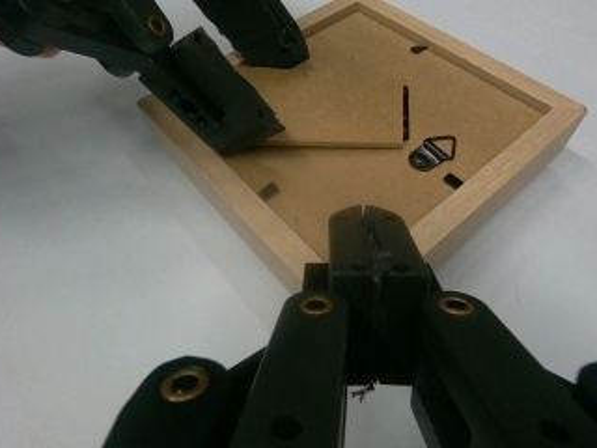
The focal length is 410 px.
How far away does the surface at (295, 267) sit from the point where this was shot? 11.1 centimeters.
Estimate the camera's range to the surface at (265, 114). 13.4 centimeters.
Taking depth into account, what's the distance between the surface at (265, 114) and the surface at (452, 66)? 8.4 centimeters.
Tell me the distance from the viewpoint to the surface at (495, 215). 15.1 centimeters.
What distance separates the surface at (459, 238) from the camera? 12.7 centimeters.
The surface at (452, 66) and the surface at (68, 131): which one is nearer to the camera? The surface at (452, 66).
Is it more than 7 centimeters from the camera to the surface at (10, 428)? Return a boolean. True
